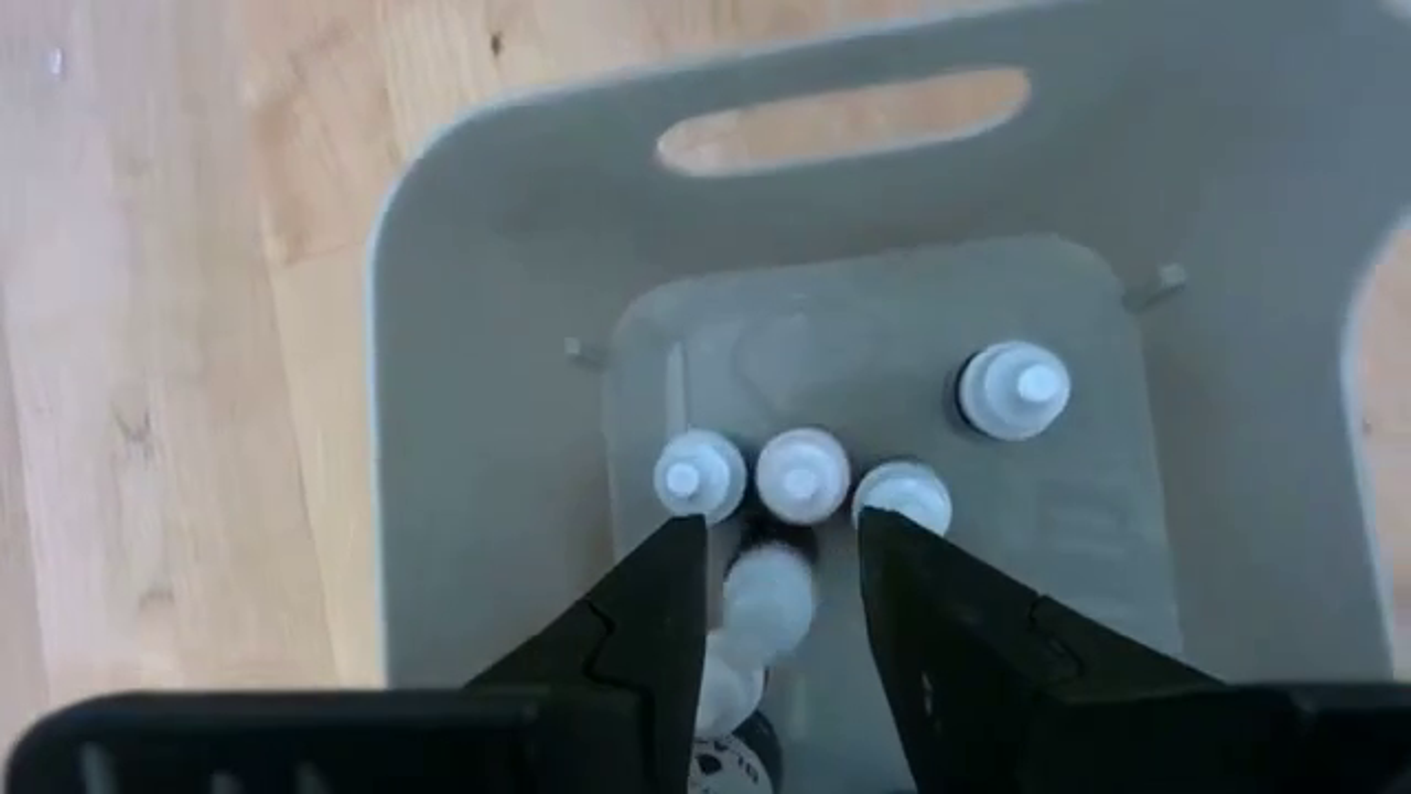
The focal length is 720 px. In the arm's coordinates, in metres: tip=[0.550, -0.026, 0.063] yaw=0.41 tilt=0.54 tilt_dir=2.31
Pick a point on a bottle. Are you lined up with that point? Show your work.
Bottle: pixel (770, 594)
Going straight down, the gripper lands at: (793, 526)
Offset right in the image: about -0.004 m
Offset up in the image: about -0.012 m
Image right, in the arm's axes = (cos(yaw), sin(yaw)) = (cos(0.41), sin(0.41)) = (0.917, 0.399)
Image up, in the arm's axes = (-sin(yaw), cos(yaw)) = (-0.399, 0.917)
Move = offset right * image right + offset up * image up = -0.004 * (0.917, 0.399) + (-0.012) * (-0.399, 0.917) = (0.001, -0.013) m
New position = tip + move = (0.550, -0.026) + (0.001, -0.013) = (0.551, -0.039) m
Length of the move = sqrt(0.001^2 + (-0.013)^2) = 0.013 m
Lined up (within 0.02 m)? 0.013 < 0.02, so yes
